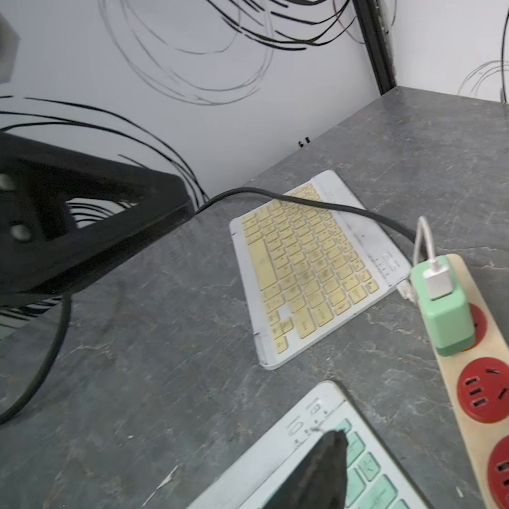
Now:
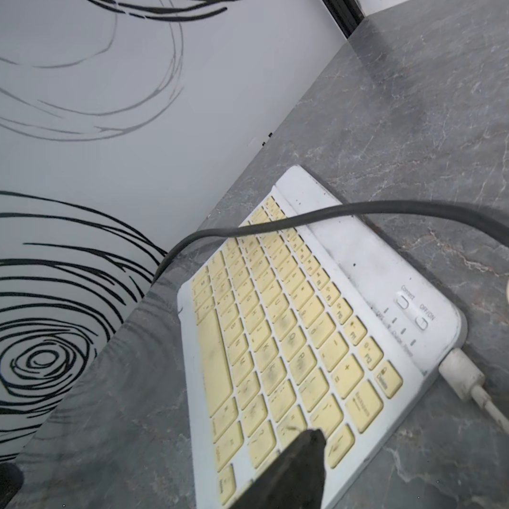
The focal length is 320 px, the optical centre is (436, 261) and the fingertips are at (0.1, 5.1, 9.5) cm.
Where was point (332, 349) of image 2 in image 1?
[344, 271]
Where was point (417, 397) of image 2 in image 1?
[384, 295]
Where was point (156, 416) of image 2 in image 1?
[213, 288]
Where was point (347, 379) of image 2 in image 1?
[351, 283]
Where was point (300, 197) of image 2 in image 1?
[333, 192]
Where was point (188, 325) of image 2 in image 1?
[240, 243]
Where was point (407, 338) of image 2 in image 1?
[385, 272]
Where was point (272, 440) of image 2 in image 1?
[304, 303]
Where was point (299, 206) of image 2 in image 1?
[331, 197]
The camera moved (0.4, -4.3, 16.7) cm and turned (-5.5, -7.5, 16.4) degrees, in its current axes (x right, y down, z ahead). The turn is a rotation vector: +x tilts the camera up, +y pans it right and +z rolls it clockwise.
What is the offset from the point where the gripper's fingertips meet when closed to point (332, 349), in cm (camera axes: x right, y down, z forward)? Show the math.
Match in image 1: (344, 271)
Lens distortion: small
Without the rotation = (344, 271) rotated by (5.5, 7.5, -16.4) degrees = (390, 260)
Disparity in y = 260 - 349 = -89 px
Pixels from centre = 260 - 261 = -1 px
Depth = (focal length * move down - pixels from centre * move ahead) / disparity = (320 * (-4.3) - (-1) * 16.7) / (-89) = (-1376 - (-16.7)) / (-89) = -1359.3 / (-89) = 15.3 cm
Right of the camera ~ -5.0 cm
Down from the camera ~ 3.9 cm
From the fingertips = (right, down, depth) - fingertips = (-5.0, 3.9, 15.3) - (0.1, 5.1, 9.5) = (-5.1, -1.2, 5.8) cm
Is that point where the fingertips would close? no
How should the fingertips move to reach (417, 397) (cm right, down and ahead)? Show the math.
Match in image 1: (384, 295)
Lens distortion: small
Without the rotation = (384, 295) rotated by (5.5, 7.5, -16.4) degrees = (433, 271)
Disparity in y = 271 - 397 = -126 px
Pixels from centre = 271 - 261 = 10 px
Depth = (focal length * move down - pixels from centre * move ahead) / disparity = (320 * (-4.3) - 10 * 16.7) / (-126) = (-1376 - 167) / (-126) = -1543 / (-126) = 12.2 cm
Right of the camera ~ -0.7 cm
Down from the camera ~ 4.9 cm
From the fingertips = (right, down, depth) - fingertips = (-0.7, 4.9, 12.2) - (0.1, 5.1, 9.5) = (-0.8, -0.2, 2.7) cm
Is that point where the fingertips would close? no
